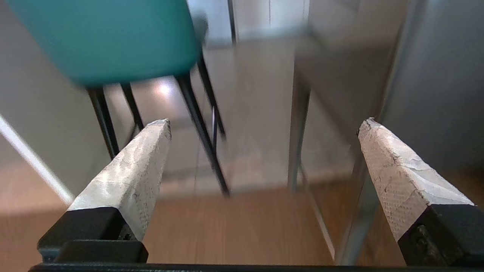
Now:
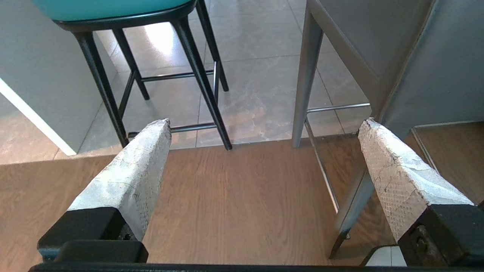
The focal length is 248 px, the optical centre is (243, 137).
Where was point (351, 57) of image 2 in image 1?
[332, 115]
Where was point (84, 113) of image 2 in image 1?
[87, 161]
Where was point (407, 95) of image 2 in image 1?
hidden
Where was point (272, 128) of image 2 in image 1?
[268, 173]
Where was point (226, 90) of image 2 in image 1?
[223, 137]
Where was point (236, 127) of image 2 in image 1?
[233, 173]
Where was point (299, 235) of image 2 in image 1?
out of view
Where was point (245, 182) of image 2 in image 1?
[243, 228]
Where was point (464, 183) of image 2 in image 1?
hidden
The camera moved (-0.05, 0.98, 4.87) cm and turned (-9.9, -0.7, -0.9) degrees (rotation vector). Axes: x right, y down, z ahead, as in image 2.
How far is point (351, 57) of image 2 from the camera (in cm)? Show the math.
In image 1: (332, 115)
Lens distortion: small
With the camera's turn undone = (332, 115) rotated by (9.9, 0.7, 0.9) degrees = (339, 72)
Parallax in y = 72 - 57 = 15 px
Pixels from centre = 72 - 137 = -65 px
Depth = (focal length × move down - pixels from centre × move ahead) / parallax = (248 × 0.98 - (-65) × 4.87) / 15 = (243.04 - (-316.55)) / 15 = 559.59 / 15 = 37.3 cm
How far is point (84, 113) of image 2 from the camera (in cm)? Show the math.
In image 1: (87, 161)
Lens distortion: small
With the camera's turn undone = (87, 161) rotated by (9.9, 0.7, 0.9) degrees = (91, 116)
Parallax in x = 91 - 84 = 7 px, too small to triangulate
Estimated depth ≈ 109.1 cm
